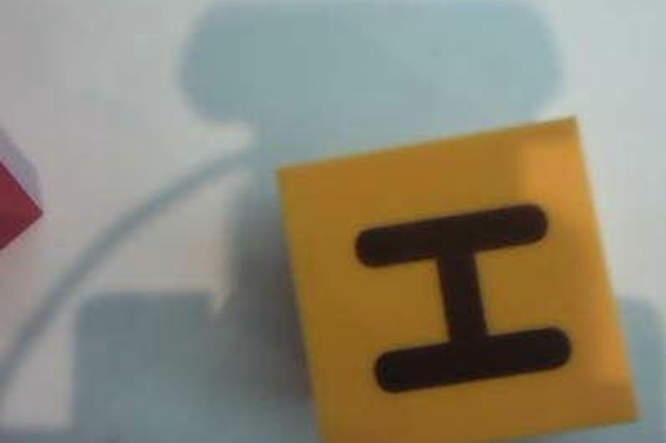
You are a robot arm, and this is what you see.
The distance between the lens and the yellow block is 4.8 in.
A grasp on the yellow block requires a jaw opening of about 1.9 in.
